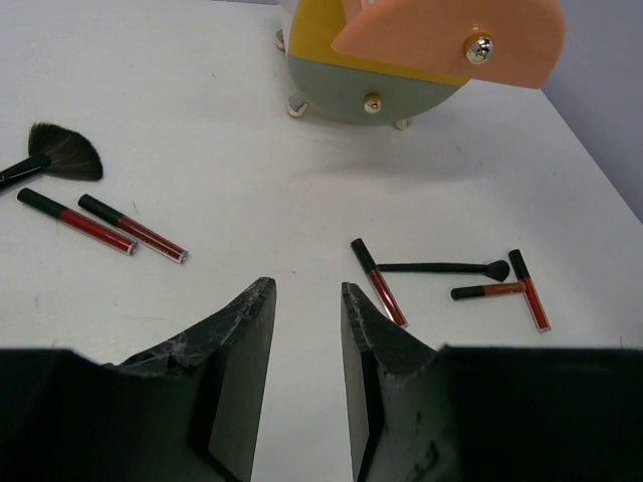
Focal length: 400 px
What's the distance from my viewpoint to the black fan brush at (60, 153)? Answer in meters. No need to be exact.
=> 0.36 meters, roughly.
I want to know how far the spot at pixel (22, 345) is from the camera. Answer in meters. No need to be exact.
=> Roughly 0.29 meters.
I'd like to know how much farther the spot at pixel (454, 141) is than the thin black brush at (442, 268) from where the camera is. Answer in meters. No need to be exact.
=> About 0.13 meters further away.
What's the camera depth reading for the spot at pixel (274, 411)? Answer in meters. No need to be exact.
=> Close to 0.33 meters.
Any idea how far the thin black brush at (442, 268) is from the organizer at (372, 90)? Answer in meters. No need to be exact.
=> Just about 0.22 meters.
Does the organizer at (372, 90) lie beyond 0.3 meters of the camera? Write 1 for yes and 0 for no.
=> 1
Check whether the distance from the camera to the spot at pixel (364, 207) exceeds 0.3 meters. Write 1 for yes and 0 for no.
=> 1
